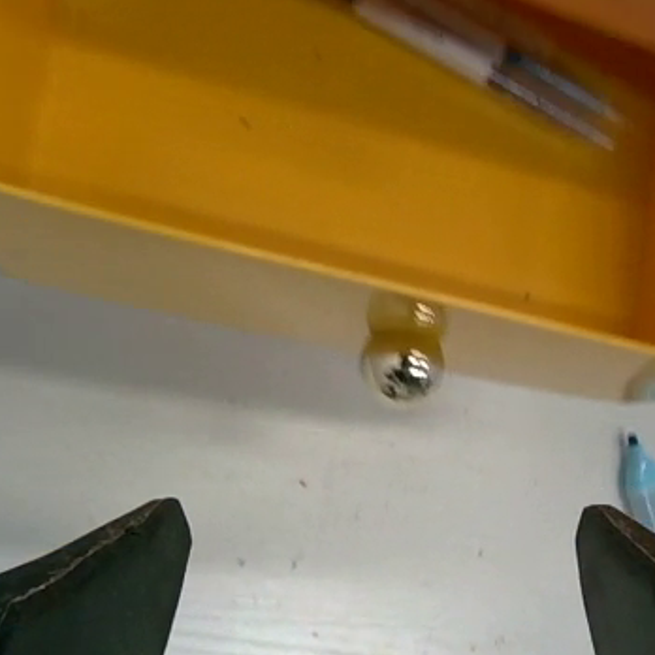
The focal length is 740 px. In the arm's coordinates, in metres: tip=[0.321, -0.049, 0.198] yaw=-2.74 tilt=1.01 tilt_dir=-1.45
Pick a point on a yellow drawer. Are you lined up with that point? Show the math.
Yellow drawer: pixel (204, 147)
Where the gripper would land if lowered straight down: (224, 502)
Gap right in the picture ≈ -0.025 m
Gap up in the picture ≈ 0.107 m
Picture right, in the arm's axes = (cos(yaw), sin(yaw)) = (cos(-2.74), sin(-2.74)) = (-0.920, -0.391)
Picture up, in the arm's axes = (-sin(yaw), cos(yaw)) = (0.391, -0.920)
Move = gap right * picture right + gap up * picture up = -0.025 * (-0.920, -0.391) + 0.107 * (0.391, -0.920) = (0.065, -0.089) m
Goal = tip + move = (0.321, -0.049) + (0.065, -0.089) = (0.386, -0.138) m
Length of the move = sqrt(0.065^2 + (-0.089)^2) = 0.110 m
Lined up (within 0.02 m)? 0.110 >= 0.02, so no
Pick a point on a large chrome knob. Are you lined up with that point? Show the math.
Large chrome knob: pixel (401, 354)
Where the gripper would land if lowered straight down: (224, 502)
Gap right in the picture ≈ 0.021 m
Gap up in the picture ≈ 0.041 m
Picture right, in the arm's axes = (cos(yaw), sin(yaw)) = (cos(-2.74), sin(-2.74)) = (-0.920, -0.391)
Picture up, in the arm's axes = (-sin(yaw), cos(yaw)) = (0.391, -0.920)
Move = gap right * picture right + gap up * picture up = 0.021 * (-0.920, -0.391) + 0.041 * (0.391, -0.920) = (-0.003, -0.046) m
Goal = tip + move = (0.321, -0.049) + (-0.003, -0.046) = (0.318, -0.095) m
Length of the move = sqrt((-0.003)^2 + (-0.046)^2) = 0.046 m
Lined up (within 0.02 m)? 0.046 >= 0.02, so no
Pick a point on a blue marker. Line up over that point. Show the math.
Blue marker: pixel (642, 480)
Where the gripper would land if lowered straight down: (224, 502)
Gap right in the picture ≈ 0.211 m
Gap up in the picture ≈ 0.009 m
Picture right, in the arm's axes = (cos(yaw), sin(yaw)) = (cos(-2.74), sin(-2.74)) = (-0.920, -0.391)
Picture up, in the arm's axes = (-sin(yaw), cos(yaw)) = (0.391, -0.920)
Move = gap right * picture right + gap up * picture up = 0.211 * (-0.920, -0.391) + 0.009 * (0.391, -0.920) = (-0.191, -0.091) m
Goal = tip + move = (0.321, -0.049) + (-0.191, -0.091) = (0.130, -0.140) m
Length of the move = sqrt((-0.191)^2 + (-0.091)^2) = 0.212 m
Lined up already (within 0.02 m)? 0.212 >= 0.02, so no
